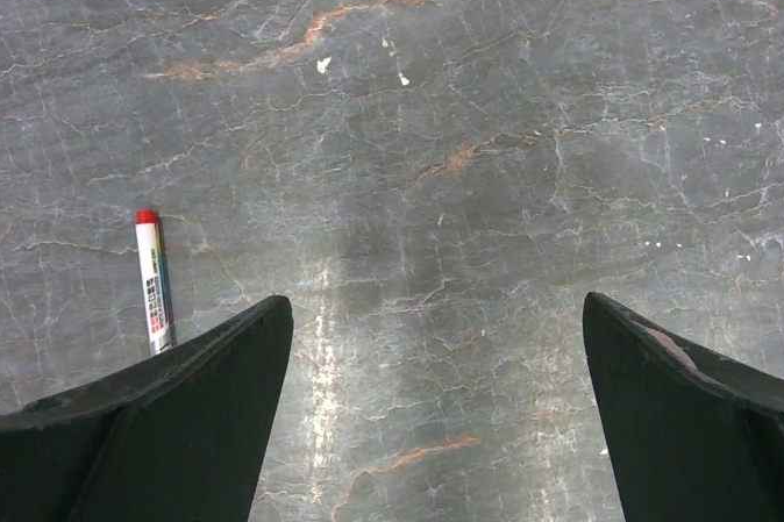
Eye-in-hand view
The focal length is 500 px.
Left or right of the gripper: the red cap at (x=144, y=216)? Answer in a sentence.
I'm going with left.

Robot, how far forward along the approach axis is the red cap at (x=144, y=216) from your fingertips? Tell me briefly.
10.9 cm or so.

